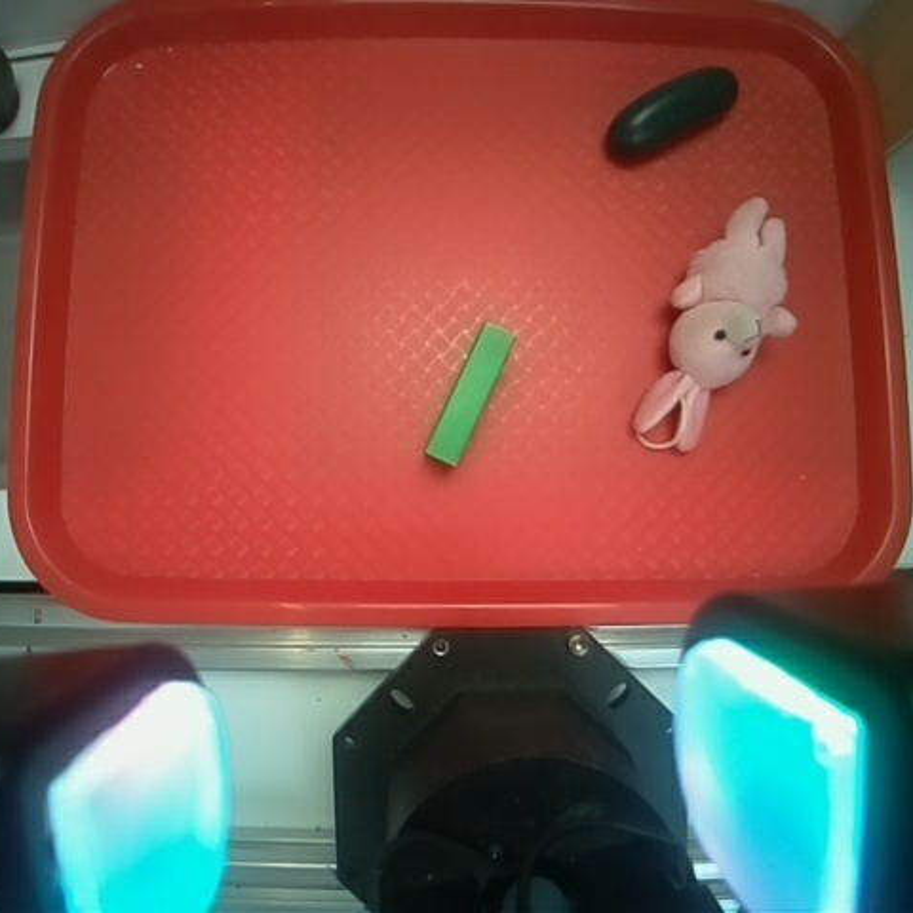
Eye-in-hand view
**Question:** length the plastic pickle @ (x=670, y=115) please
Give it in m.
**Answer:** 0.075 meters.

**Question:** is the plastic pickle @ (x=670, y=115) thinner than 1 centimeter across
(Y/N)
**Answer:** N.

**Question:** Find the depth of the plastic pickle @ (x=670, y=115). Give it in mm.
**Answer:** 294 millimeters.

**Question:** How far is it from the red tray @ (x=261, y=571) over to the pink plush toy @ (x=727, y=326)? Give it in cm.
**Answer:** 24.3 centimeters.

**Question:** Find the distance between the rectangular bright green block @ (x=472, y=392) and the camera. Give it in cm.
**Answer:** 28.1 centimeters.

